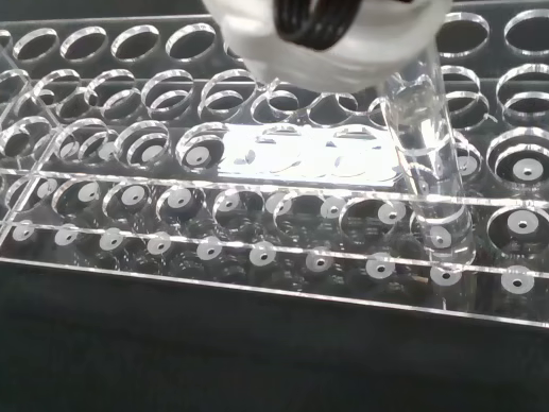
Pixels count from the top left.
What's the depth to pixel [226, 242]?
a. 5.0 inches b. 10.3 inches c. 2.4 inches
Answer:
b. 10.3 inches
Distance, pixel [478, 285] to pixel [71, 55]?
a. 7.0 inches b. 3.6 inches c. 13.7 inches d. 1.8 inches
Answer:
a. 7.0 inches
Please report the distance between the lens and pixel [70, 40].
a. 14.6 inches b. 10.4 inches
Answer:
b. 10.4 inches
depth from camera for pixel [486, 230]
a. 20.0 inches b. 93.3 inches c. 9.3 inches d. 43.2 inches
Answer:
c. 9.3 inches
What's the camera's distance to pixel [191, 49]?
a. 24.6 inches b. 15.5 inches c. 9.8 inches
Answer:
c. 9.8 inches
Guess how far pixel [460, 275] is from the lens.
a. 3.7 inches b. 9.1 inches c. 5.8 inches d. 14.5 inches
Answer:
b. 9.1 inches
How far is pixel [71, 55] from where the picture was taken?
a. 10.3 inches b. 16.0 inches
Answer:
a. 10.3 inches
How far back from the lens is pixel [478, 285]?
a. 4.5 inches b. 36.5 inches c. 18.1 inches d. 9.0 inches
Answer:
d. 9.0 inches
